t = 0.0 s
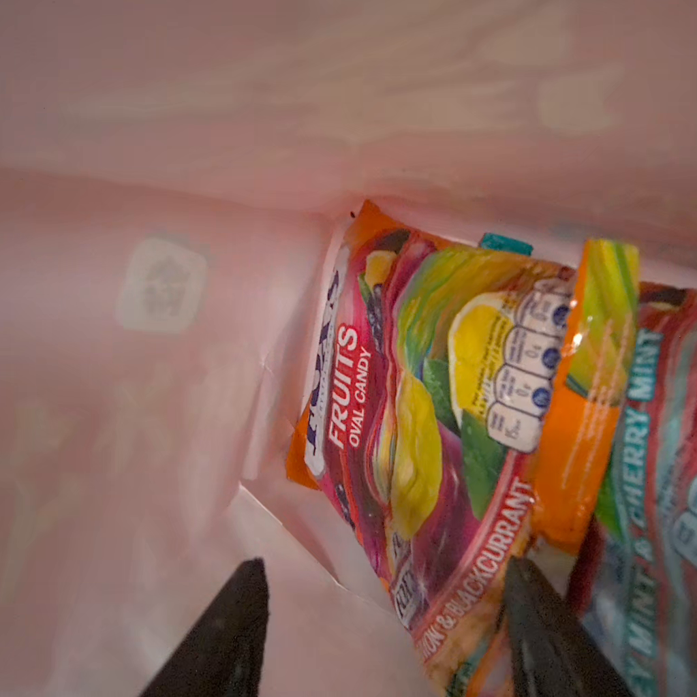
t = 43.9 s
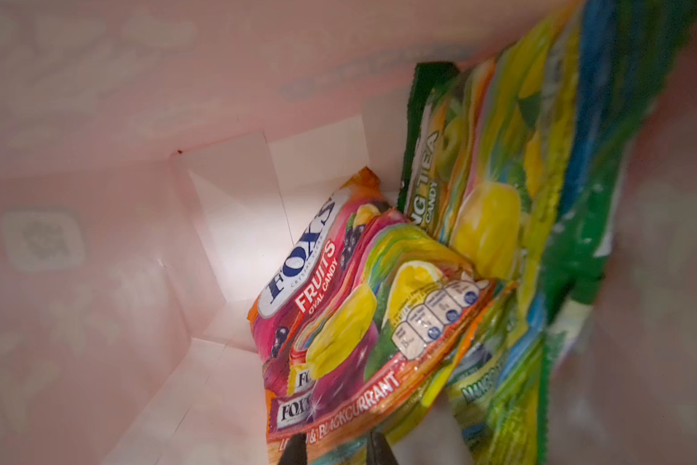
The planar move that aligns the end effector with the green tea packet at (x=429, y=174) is 49 mm to the right and 62 mm up.
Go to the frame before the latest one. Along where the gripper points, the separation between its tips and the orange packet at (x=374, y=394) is 60 mm.
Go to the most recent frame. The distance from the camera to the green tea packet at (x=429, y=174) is 153 mm.
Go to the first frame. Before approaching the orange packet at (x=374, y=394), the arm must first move 1 mm to the left and 3 mm up.
